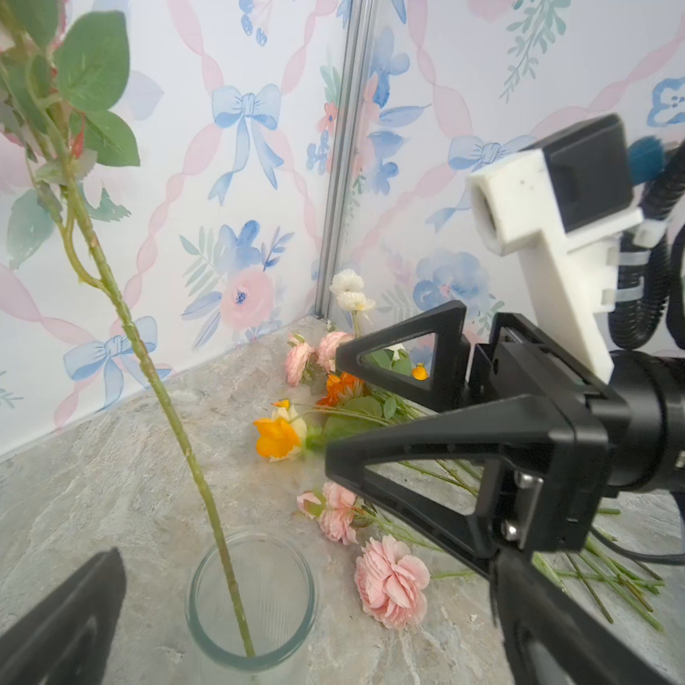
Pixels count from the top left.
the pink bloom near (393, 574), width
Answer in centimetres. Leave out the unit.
6.9
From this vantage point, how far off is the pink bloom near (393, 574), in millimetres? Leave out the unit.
370
